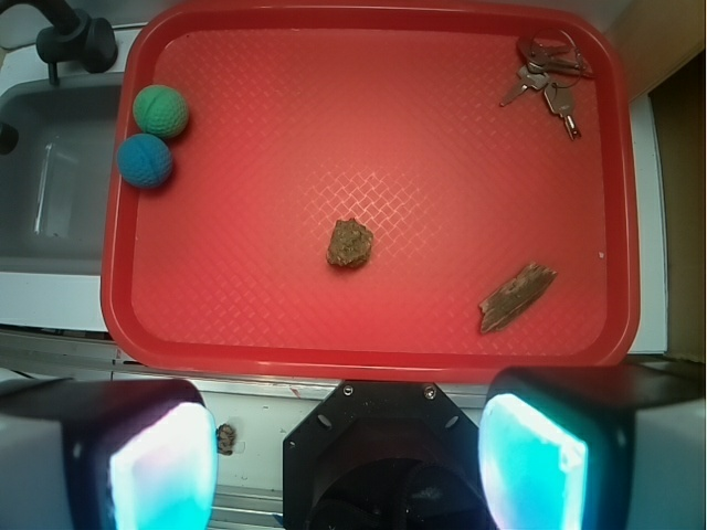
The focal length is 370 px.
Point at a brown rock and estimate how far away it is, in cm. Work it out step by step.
Position in the image: (350, 244)
Endpoints: (345, 268), (355, 220)
Size in the image = sqrt((355 - 345)^2 + (268 - 220)^2) = 49 px
Physical size ≈ 3.8 cm
Distance = focal length * physical size / size in the image = 370 * 3.8 / 49 = 28.7 cm
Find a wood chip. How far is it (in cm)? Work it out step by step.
Position in the image: (517, 297)
Endpoints: (481, 324), (550, 268)
Size in the image = sqrt((550 - 481)^2 + (324 - 268)^2) = 89 px
Physical size ≈ 6.9 cm
Distance = focal length * physical size / size in the image = 370 * 6.9 / 89 = 28.7 cm
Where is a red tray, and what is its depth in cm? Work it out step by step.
Position in the image: (365, 359)
Endpoints: (109, 191), (634, 191)
Size in the image = 634 - 109 = 525 px
Physical size ≈ 42.3 cm
Distance = focal length * physical size / size in the image = 370 * 42.3 / 525 = 29.8 cm
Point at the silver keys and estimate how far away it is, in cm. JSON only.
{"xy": [544, 77], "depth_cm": 29.4}
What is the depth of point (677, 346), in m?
0.27
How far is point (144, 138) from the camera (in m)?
0.28
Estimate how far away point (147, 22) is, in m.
0.32
